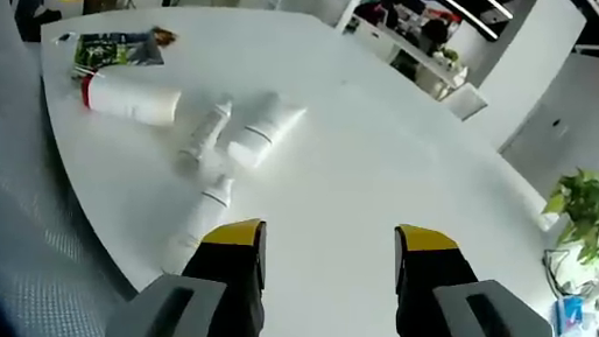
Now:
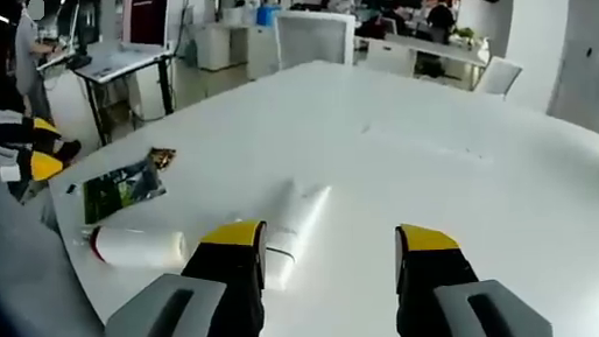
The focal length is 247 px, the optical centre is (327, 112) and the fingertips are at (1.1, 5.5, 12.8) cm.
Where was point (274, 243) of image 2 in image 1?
[259, 126]
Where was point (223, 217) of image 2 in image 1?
[212, 98]
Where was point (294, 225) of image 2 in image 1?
[275, 120]
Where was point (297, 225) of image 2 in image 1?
[277, 122]
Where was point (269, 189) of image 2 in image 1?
[256, 91]
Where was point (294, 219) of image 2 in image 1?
[276, 116]
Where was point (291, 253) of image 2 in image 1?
[270, 139]
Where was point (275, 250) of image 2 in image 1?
[259, 131]
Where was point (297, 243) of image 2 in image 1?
[276, 134]
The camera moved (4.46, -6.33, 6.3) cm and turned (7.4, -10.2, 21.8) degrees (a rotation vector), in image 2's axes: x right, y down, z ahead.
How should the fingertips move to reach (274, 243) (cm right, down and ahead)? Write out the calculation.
In image 1: (259, 126)
Lens distortion: too large to triangulate
Depth: about 22.9 cm
Right of the camera: about -5.6 cm
Down from the camera: about 13.7 cm
From the fingertips = (right, down, depth) - fingertips = (-5.6, 13.7, 22.9) - (1.1, 5.5, 12.8) = (-6.7, 8.2, 10.1) cm
Between the fingers? no
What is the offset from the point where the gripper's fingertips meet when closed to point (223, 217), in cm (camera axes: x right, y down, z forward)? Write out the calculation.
In image 1: (212, 98)
Lens distortion: too large to triangulate
Depth: about 28.4 cm
Right of the camera: about -13.8 cm
Down from the camera: about 13.9 cm
From the fingertips = (right, down, depth) - fingertips = (-13.8, 13.9, 28.4) - (1.1, 5.5, 12.8) = (-14.9, 8.4, 15.6) cm
Between the fingers? no
